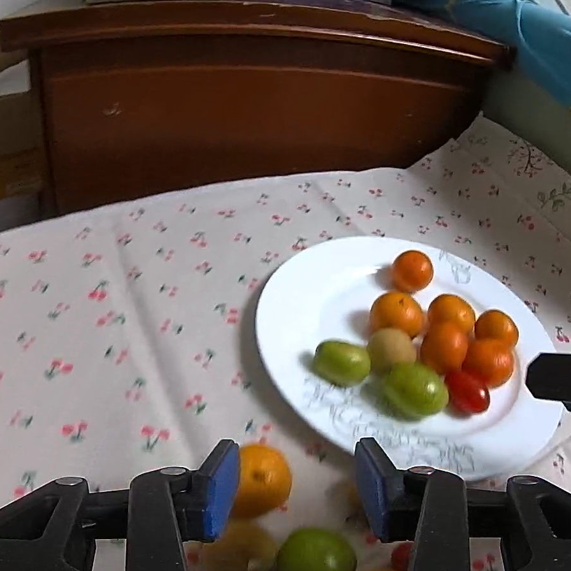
(1) In 'from the camera, the cherry tomato located at [469, 394] is on the ___ of the green fruit located at [342, 362]', which option is incorrect, left or right?
Solution: left
(2) Poking the green fruit located at [342, 362] so it drifts away from the cherry tomato located at [469, 394]: left or right side, as the camera sees it?
Solution: right
